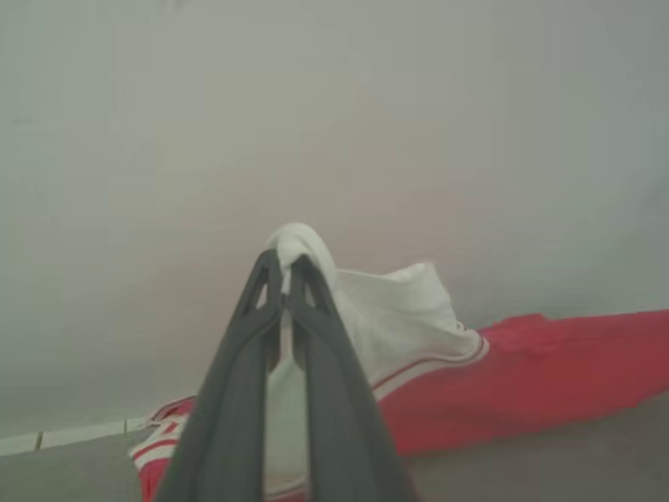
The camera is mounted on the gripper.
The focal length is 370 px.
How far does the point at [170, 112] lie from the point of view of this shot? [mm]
275 mm
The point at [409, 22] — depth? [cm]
30.5 cm
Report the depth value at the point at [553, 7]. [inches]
13.5 in
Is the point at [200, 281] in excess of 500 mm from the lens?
No
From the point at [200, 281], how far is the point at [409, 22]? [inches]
11.8 in
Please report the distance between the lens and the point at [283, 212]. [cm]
34.7 cm
